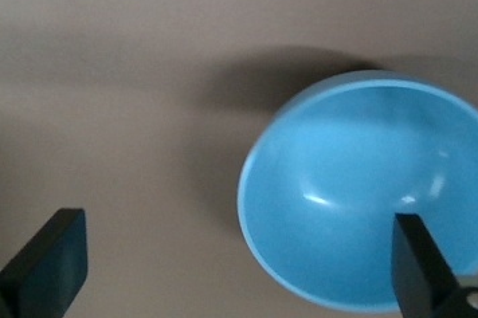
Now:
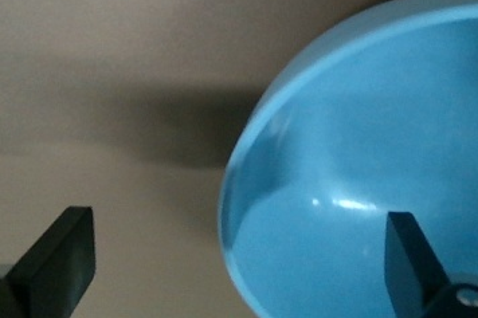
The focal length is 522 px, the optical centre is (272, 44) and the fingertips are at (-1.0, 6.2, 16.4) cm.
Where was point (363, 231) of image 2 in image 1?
[327, 217]
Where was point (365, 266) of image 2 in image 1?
[328, 240]
